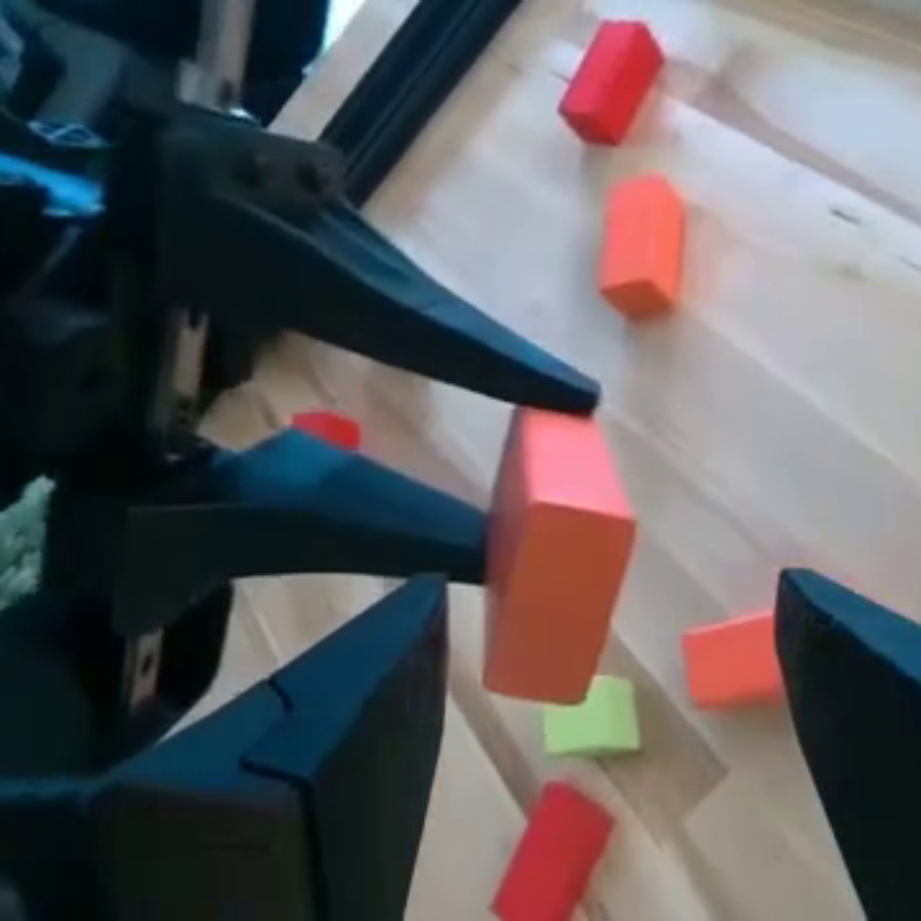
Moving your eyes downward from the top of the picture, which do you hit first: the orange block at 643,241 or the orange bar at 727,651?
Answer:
the orange block
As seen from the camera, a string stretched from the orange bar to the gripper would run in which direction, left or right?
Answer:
left
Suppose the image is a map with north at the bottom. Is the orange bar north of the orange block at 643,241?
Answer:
yes
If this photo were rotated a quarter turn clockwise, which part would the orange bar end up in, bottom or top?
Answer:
bottom
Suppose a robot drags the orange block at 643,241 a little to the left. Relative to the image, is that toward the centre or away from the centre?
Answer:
toward the centre
